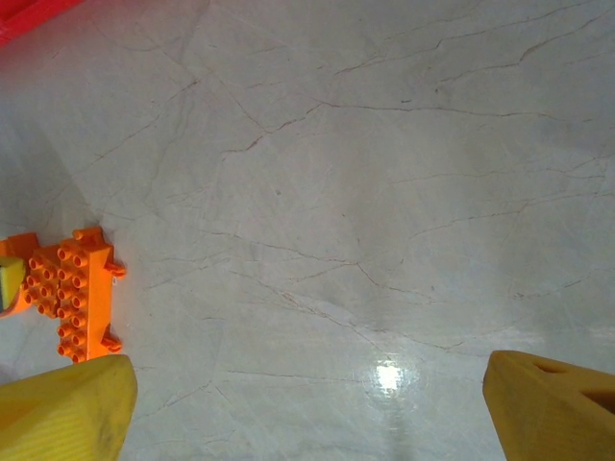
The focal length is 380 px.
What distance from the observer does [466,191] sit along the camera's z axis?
0.175m

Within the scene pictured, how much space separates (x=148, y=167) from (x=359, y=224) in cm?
14.8

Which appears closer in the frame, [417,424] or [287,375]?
[417,424]

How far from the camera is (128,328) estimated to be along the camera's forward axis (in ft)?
0.944

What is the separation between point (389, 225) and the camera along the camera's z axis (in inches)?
7.60

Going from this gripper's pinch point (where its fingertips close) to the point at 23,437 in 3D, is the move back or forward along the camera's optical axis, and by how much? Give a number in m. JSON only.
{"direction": "back", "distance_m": 0.035}

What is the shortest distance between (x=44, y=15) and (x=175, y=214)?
141mm

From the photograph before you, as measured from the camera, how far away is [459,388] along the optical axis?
19.3 cm

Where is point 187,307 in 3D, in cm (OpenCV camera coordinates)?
(-7.9, 5.2, 25.9)

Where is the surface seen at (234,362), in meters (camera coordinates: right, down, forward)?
(-0.045, 0.087, 0.251)

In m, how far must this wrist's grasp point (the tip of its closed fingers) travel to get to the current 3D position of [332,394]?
0.146

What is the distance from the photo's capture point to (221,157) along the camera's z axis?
22.7 cm

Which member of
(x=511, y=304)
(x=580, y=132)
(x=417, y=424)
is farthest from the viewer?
(x=417, y=424)

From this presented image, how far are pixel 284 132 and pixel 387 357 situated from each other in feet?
0.446

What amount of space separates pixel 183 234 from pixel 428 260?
0.508 feet

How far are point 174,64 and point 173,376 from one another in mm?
215

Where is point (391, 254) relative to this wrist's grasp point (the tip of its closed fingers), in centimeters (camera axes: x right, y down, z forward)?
(4.4, -2.3, 10.3)

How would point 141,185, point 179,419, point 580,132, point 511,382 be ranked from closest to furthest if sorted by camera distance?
point 511,382 < point 580,132 < point 141,185 < point 179,419

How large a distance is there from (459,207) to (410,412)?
0.115 metres

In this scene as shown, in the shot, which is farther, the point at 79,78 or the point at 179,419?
the point at 179,419

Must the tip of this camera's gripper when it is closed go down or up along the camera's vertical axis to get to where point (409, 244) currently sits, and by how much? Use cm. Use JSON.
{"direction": "up", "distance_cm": 2.9}

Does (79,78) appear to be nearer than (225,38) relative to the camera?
No

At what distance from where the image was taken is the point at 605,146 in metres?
0.152

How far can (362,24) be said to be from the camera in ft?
0.593

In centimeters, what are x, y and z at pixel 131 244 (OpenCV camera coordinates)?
(-12.4, 0.9, 27.0)

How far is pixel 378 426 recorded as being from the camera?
0.709ft

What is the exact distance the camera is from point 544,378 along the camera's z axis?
73 mm
